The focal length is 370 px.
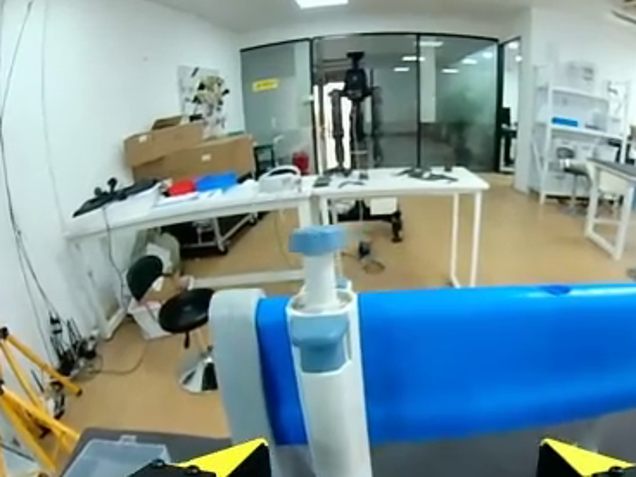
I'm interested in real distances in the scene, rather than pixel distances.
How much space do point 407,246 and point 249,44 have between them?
4.428 meters

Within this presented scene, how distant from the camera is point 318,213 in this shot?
1.802 metres

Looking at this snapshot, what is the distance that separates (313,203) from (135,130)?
2.279 meters

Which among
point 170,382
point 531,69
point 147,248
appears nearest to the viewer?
point 170,382

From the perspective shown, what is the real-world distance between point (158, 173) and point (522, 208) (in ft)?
11.792

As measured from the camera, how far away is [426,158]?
216.14 inches

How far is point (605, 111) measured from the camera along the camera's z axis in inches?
133.35

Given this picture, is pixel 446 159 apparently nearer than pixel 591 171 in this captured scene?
No

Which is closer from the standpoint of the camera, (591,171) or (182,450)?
(182,450)

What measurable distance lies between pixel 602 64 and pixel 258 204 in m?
4.534

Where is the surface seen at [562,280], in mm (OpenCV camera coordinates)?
(1619, 230, 2056)

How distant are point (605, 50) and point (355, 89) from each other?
344.5cm

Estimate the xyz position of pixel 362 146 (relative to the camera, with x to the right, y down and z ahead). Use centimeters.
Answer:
(33.3, -76.5, 295.3)

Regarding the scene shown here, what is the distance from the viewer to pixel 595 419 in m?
0.310

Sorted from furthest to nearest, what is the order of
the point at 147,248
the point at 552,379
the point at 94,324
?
the point at 147,248, the point at 94,324, the point at 552,379

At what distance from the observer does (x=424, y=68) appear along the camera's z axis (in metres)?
5.045

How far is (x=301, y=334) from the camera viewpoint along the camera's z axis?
11.2 centimetres

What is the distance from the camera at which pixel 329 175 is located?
6.254 feet

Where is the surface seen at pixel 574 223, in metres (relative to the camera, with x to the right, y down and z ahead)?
(2.515, -0.257, 3.037)

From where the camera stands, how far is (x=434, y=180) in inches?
65.56

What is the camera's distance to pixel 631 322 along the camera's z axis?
0.401 feet

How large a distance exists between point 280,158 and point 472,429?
19.349ft

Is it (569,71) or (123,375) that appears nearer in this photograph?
(123,375)
